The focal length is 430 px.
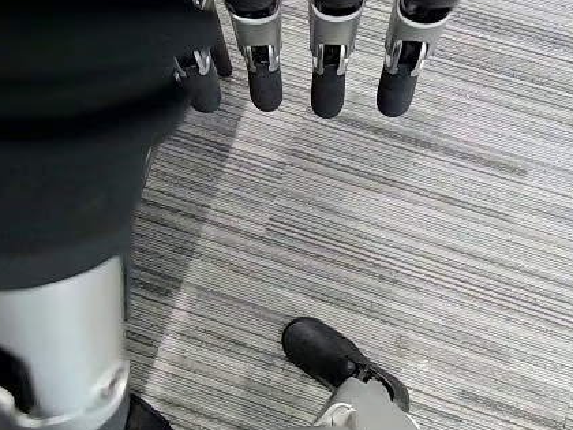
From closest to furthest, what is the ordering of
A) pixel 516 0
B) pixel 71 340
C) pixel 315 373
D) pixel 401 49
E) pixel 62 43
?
pixel 62 43 < pixel 71 340 < pixel 401 49 < pixel 315 373 < pixel 516 0

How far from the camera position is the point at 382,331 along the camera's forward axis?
56.0 cm

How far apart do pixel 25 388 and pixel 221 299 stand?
1.691 ft

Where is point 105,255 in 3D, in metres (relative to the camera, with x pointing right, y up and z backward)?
(-0.027, -0.006, -0.066)

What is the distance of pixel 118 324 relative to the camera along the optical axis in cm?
7.8

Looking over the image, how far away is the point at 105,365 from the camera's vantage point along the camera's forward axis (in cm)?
7.7

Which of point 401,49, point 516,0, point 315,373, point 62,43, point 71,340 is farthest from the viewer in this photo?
point 516,0

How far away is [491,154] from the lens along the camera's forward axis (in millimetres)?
580

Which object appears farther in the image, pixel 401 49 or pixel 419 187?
pixel 419 187

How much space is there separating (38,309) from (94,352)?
0.053 ft

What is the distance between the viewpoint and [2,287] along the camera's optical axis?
0.057 meters

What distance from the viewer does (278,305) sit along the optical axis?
0.572 metres

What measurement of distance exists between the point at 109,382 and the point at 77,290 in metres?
0.027

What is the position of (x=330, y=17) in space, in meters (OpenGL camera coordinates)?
(0.016, 0.070, -0.150)

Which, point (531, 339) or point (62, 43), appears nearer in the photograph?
point (62, 43)

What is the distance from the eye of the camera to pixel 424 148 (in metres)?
0.587

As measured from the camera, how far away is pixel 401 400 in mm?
522

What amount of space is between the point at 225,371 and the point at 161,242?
0.192 meters

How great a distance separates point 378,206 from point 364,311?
0.141m

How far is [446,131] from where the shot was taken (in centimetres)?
58.8

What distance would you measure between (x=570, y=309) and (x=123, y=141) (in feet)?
2.091

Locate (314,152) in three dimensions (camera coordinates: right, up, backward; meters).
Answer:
(0.039, 0.088, -0.596)

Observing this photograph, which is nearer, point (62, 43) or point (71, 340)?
point (62, 43)
